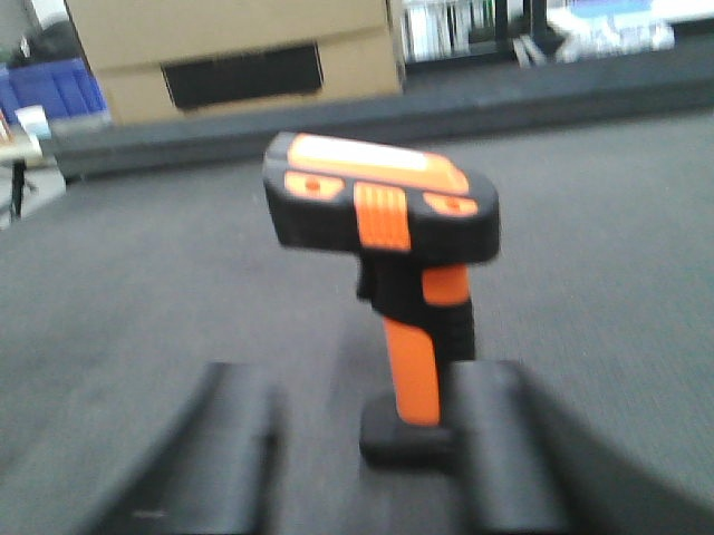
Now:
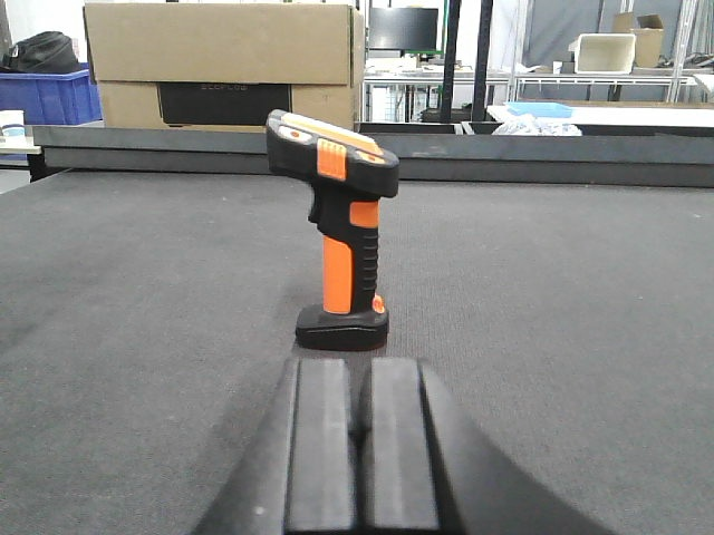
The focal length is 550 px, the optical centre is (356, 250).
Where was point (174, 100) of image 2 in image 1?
[184, 80]
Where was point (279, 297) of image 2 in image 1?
[332, 364]
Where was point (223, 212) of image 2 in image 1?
[255, 219]
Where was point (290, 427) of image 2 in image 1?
out of view
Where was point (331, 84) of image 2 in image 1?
[366, 29]
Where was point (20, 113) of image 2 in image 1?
[40, 107]
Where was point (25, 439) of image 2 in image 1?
out of view
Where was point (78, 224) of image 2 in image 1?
[88, 261]
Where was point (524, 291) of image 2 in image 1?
[689, 316]
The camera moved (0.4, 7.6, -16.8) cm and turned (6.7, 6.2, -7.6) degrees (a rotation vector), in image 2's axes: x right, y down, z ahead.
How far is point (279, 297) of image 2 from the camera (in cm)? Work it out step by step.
Same point in image 1: (332, 364)
Lens distortion: small
Without the rotation = (332, 364) rotated by (-6.7, -6.2, 7.6) degrees = (250, 426)
Shift in y = 426 - 297 = 129 px
Pixels from centre = 426 - 250 = 176 px
Depth = (focal length * move down - pixels from centre * move ahead) / shift = (550 * 7.6 - 176 * (-16.8)) / 129 = (4180 - (-2956.8)) / 129 = 7136.8 / 129 = 55.3 cm
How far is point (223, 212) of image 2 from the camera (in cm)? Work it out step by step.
Same point in image 1: (255, 219)
Lens distortion: small
Without the rotation = (255, 219) rotated by (-6.7, -6.2, 7.6) degrees = (193, 266)
Shift in y = 266 - 212 = 54 px
Pixels from centre = 266 - 250 = 16 px
Depth = (focal length * move down - pixels from centre * move ahead) / shift = (550 * 7.6 - 16 * (-16.8)) / 54 = (4180 - (-268.8)) / 54 = 4448.8 / 54 = 82.4 cm
